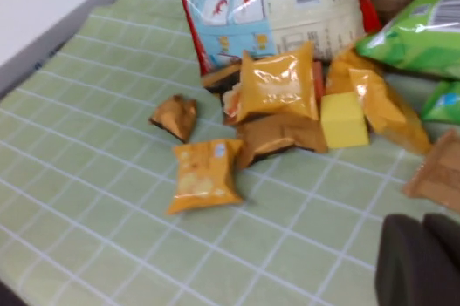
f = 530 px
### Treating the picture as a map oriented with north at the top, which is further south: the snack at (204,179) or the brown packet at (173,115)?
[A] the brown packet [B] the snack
B

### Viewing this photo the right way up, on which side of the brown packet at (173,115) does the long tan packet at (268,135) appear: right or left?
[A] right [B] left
A

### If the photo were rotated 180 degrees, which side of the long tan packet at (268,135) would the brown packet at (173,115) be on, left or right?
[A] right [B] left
A

